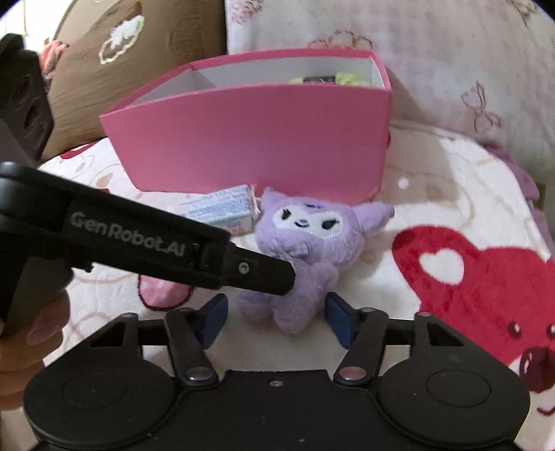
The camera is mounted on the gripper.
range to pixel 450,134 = 29 cm
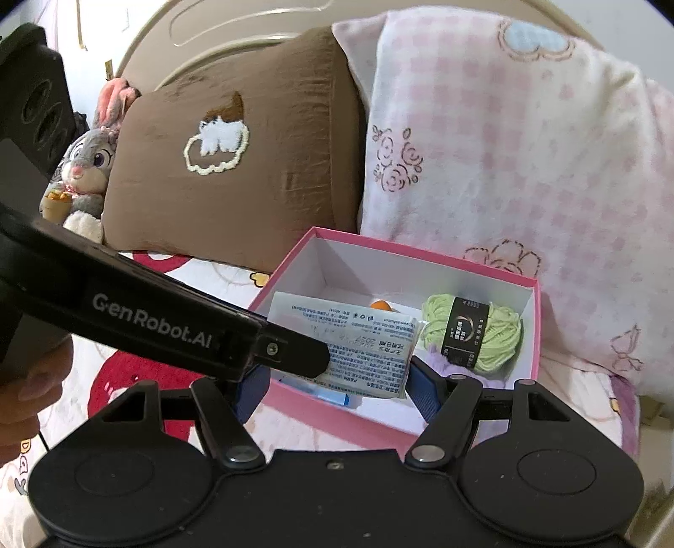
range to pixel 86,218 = 55 cm
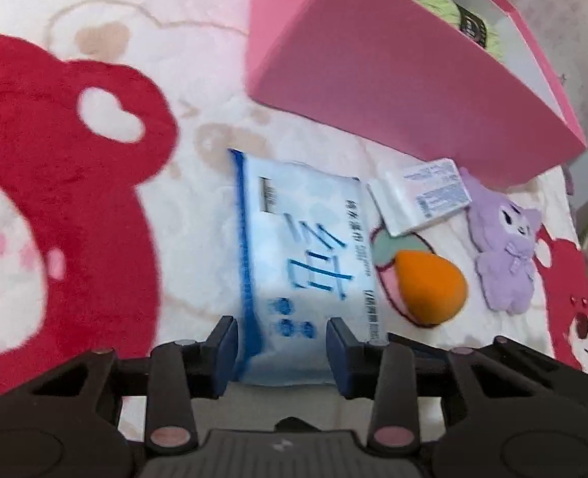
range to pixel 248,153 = 21 cm
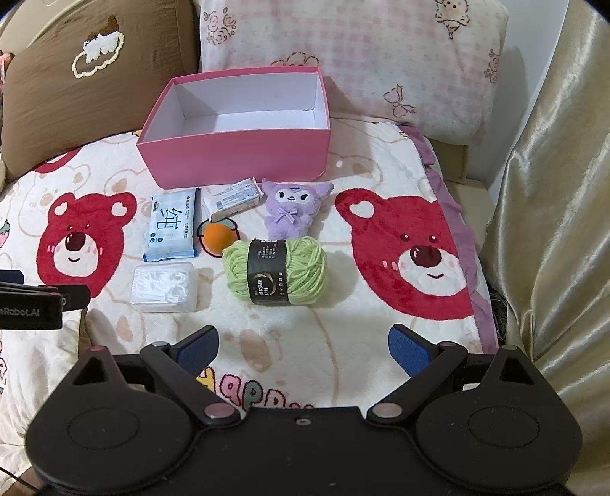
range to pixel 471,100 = 45 cm
